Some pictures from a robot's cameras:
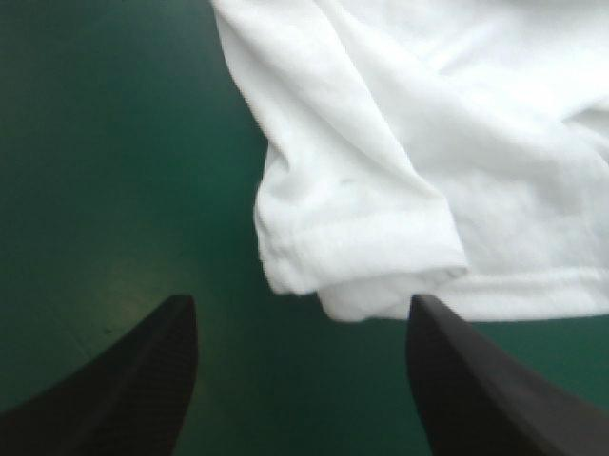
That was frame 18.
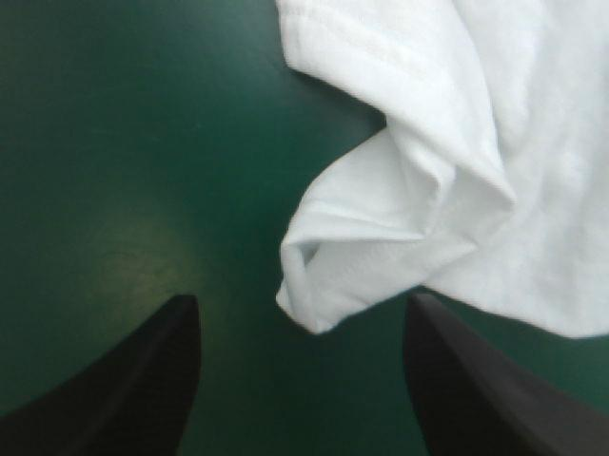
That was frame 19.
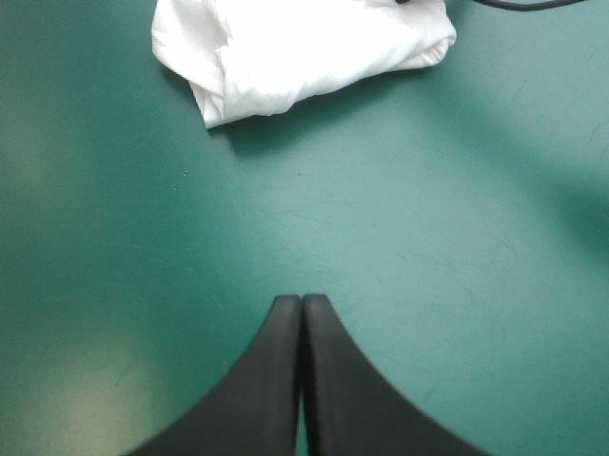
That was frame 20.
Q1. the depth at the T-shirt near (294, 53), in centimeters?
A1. About 35.2 centimeters

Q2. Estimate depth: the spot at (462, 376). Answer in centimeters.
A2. About 33.2 centimeters

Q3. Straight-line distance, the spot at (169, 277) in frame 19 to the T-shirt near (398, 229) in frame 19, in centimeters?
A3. About 8.2 centimeters

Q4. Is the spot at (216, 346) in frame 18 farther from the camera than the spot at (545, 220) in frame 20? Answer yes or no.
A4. No

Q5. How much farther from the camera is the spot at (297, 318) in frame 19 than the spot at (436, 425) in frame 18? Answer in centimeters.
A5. 6.6 centimeters

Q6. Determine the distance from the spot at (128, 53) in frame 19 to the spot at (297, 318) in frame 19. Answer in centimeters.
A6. About 10.6 centimeters

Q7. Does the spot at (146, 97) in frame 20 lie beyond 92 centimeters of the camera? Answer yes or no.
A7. No

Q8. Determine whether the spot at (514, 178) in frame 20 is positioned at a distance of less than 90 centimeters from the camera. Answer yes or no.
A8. Yes

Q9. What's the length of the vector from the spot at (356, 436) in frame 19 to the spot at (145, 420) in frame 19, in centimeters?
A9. About 11.8 centimeters

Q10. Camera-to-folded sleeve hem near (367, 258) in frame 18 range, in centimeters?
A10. About 15.6 centimeters

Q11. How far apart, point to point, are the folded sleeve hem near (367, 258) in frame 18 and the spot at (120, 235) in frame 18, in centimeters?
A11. About 8.9 centimeters

